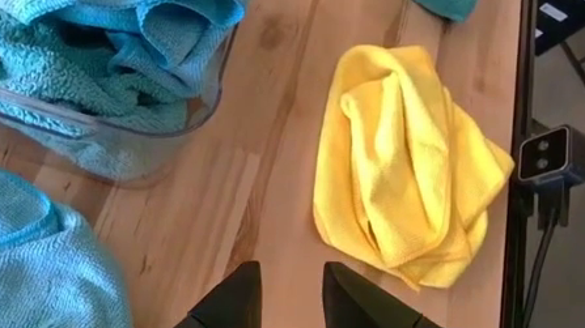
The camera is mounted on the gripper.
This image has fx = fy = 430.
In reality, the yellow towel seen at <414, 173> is 5.8 inches wide.
